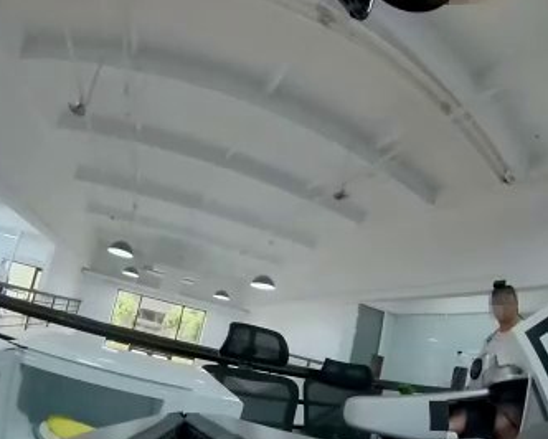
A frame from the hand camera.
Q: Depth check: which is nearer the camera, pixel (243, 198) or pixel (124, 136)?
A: Pixel (124, 136)
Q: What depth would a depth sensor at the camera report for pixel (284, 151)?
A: About 3.74 m
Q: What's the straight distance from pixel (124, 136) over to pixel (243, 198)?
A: About 2.26 m
